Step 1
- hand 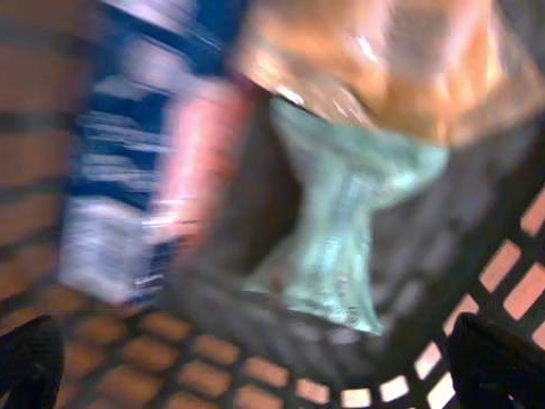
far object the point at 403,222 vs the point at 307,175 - The point at 403,222.
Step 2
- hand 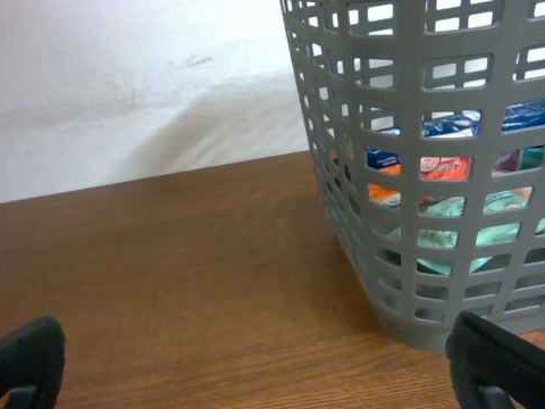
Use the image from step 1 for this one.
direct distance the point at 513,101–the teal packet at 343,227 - 0.111 m.
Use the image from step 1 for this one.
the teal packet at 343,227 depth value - 0.180 m.
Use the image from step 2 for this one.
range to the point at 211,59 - 0.549 m.
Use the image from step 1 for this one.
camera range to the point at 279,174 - 0.219 m.
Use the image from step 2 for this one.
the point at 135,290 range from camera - 0.383 m.
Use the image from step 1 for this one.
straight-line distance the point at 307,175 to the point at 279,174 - 0.036 m.
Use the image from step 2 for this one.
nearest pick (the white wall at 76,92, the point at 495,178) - The point at 495,178.
